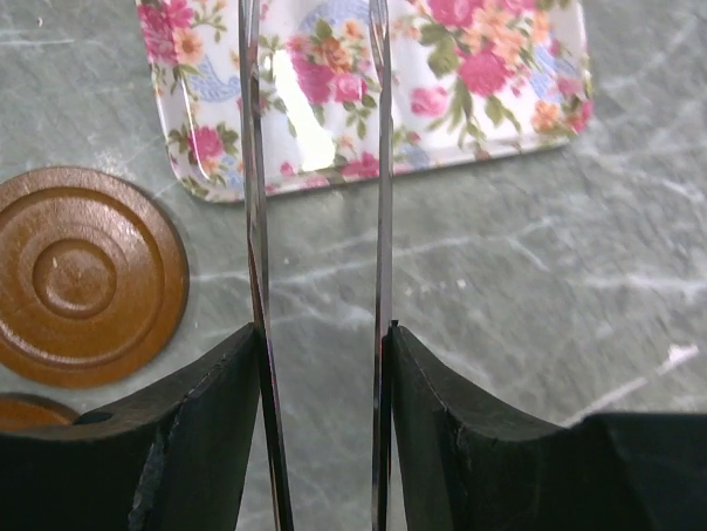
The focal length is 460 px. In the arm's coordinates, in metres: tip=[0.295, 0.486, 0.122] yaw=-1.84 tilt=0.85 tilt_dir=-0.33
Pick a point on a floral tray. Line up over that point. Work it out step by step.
Floral tray: at (492, 73)
Spot straight below the gripper: (321, 308)
Error right in the picture ≈ 0.089 m
Error up in the picture ≈ 0.124 m
Picture right, in the arm's axes = (cos(yaw), sin(yaw)) = (cos(-1.84), sin(-1.84)) = (-0.266, -0.964)
Picture up, in the arm's axes = (-sin(yaw), cos(yaw)) = (0.964, -0.266)
Move = error right × picture right + error up × picture up = 0.089 × (-0.266, -0.964) + 0.124 × (0.964, -0.266) = (0.096, -0.119) m
Target = tip + move = (0.295, 0.486) + (0.096, -0.119) = (0.391, 0.367) m
Length of the move = √(0.096² + (-0.119)²) = 0.153 m
Already lined up (within 0.02 m)? 0.153 ≥ 0.02, so no
